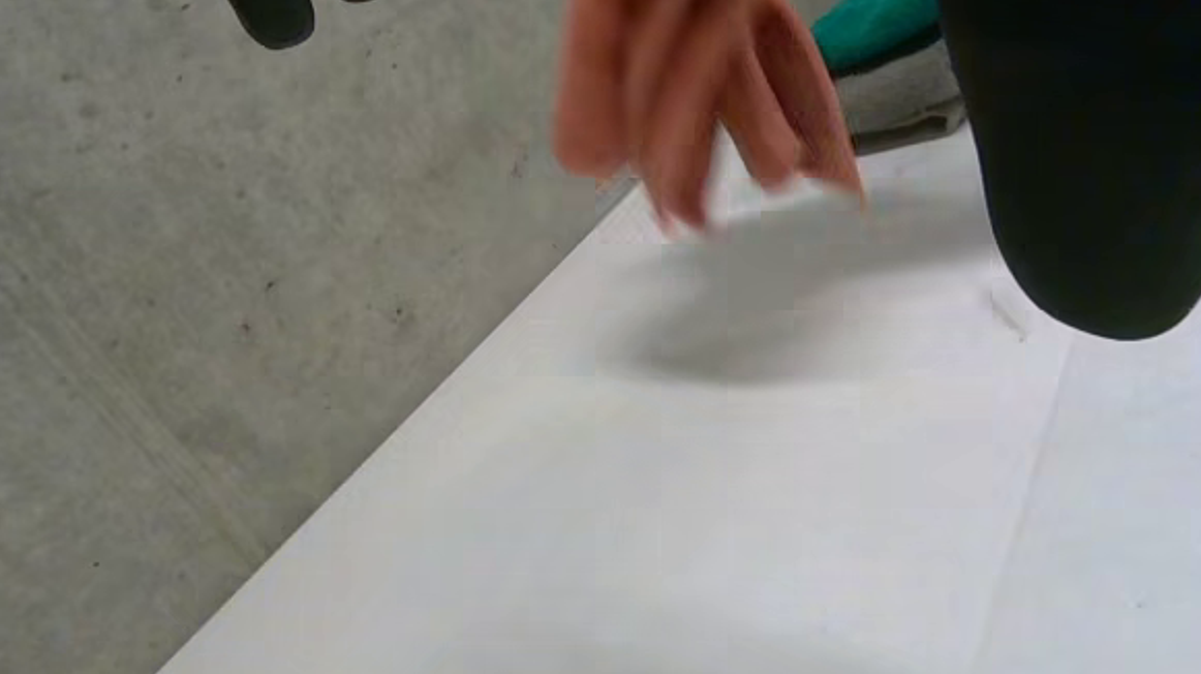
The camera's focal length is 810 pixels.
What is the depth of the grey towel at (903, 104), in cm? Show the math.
Real size ≈ 6.6 cm
Endpoints: (889, 62), (915, 141)
Size in pixels = √((915 − 889)² + (141 − 62)²) = 83 px
Distance from the camera = focal length × real size / size in pixels = 810 × 6.6 / 83 = 64.4 cm
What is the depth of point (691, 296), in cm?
60.6
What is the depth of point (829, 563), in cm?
32.2
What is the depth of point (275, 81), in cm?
70.0
